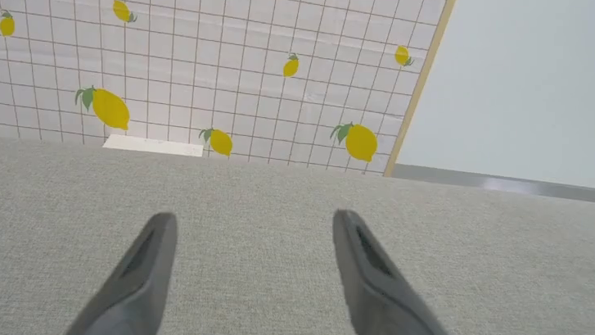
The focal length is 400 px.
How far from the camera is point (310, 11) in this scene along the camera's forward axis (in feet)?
2.769

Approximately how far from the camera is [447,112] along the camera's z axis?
119.3cm

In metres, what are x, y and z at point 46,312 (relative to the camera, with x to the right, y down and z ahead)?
(-0.143, 0.083, 0.203)

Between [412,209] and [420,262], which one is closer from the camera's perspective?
[420,262]

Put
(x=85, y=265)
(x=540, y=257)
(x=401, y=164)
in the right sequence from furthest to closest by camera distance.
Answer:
(x=401, y=164) → (x=540, y=257) → (x=85, y=265)

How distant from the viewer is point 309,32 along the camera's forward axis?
86.2 centimetres

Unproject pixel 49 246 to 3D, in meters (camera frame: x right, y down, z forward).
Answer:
(-0.169, 0.054, 0.247)

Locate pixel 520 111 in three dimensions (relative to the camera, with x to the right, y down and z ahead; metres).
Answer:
(0.624, -0.155, 1.225)

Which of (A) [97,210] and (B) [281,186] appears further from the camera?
(B) [281,186]

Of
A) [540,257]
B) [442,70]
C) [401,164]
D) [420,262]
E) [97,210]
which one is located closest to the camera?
[97,210]

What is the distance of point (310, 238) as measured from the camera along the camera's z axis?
0.320 meters

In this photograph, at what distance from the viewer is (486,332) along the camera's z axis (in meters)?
0.273

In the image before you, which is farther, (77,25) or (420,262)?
(77,25)

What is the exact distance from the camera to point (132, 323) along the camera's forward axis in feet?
0.244

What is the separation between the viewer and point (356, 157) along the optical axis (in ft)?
3.346

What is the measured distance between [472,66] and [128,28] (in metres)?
0.874

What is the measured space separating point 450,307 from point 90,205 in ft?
0.918

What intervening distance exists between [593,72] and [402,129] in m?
0.612

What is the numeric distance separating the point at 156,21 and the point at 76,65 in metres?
0.204

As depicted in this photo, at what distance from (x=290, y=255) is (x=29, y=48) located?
809 millimetres

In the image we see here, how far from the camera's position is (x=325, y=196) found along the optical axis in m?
0.395

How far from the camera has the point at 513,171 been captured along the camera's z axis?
1.324m
